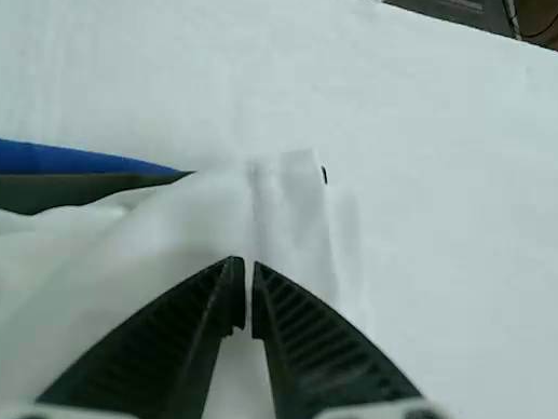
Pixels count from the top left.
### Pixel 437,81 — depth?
28.6 cm

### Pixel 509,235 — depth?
26.9 cm

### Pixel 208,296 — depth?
11.8 cm

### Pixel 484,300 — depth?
24.8 cm

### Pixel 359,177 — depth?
24.5 cm

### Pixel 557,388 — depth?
24.8 cm

